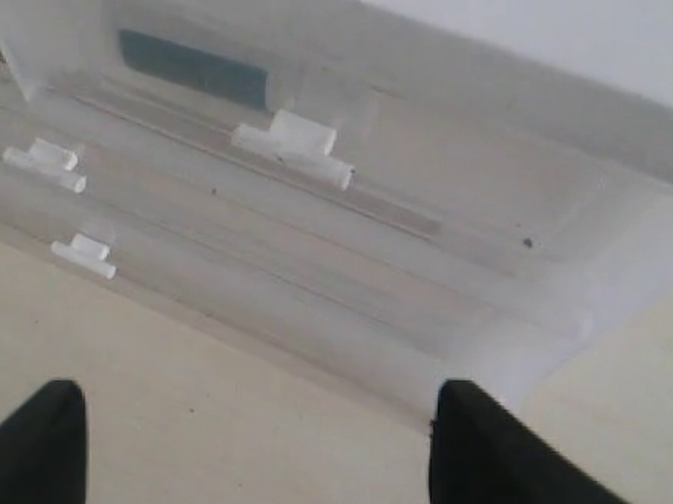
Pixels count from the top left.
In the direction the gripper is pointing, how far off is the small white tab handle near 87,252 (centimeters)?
20.0 centimeters

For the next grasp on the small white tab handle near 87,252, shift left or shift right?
Left

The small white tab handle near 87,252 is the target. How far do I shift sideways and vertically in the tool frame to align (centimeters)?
Left by 7.3 centimeters; down by 5.1 centimeters

